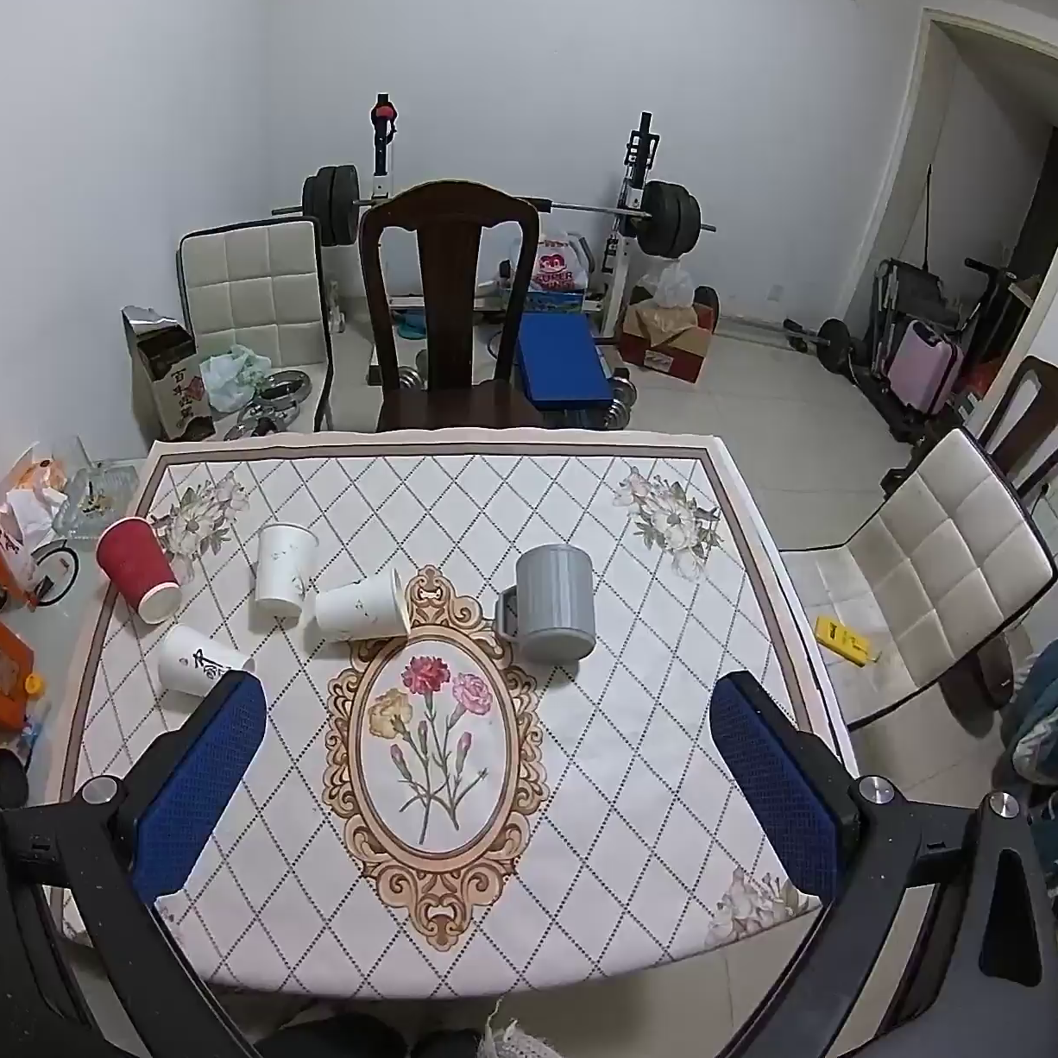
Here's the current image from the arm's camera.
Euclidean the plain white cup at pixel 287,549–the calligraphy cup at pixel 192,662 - 0.162 meters
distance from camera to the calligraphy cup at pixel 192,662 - 0.453 meters
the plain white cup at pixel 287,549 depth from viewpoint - 0.549 meters
